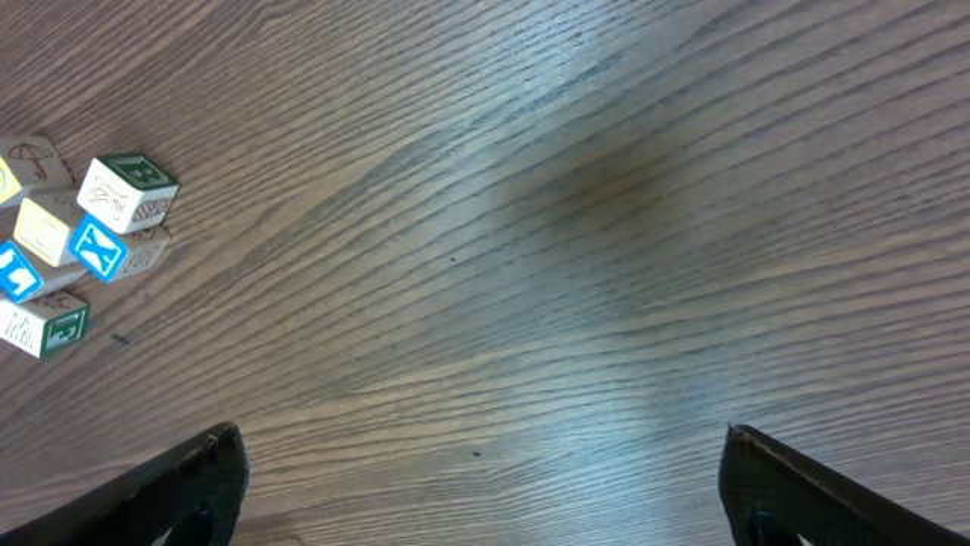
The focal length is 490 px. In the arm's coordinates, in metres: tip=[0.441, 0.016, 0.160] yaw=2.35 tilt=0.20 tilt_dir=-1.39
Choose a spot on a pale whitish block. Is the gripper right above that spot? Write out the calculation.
Pale whitish block: at (35, 173)
Where the gripper would land: (537, 241)
Gap right in the picture ≈ -0.279 m
Gap up in the picture ≈ 0.029 m
Picture right, in the arm's axes = (cos(yaw), sin(yaw)) = (cos(2.35), sin(2.35)) = (-0.703, 0.711)
Picture up, in the arm's axes = (-sin(yaw), cos(yaw)) = (-0.711, -0.703)
Move = gap right × picture right + gap up × picture up = -0.279 × (-0.703, 0.711) + 0.029 × (-0.711, -0.703) = (0.176, -0.219) m
New position = tip + move = (0.441, 0.016) + (0.176, -0.219) = (0.617, -0.203) m
Distance to move = √(0.176² + (-0.219)²) = 0.281 m
Lined up (within 0.02 m)? 0.281 ≥ 0.02, so no
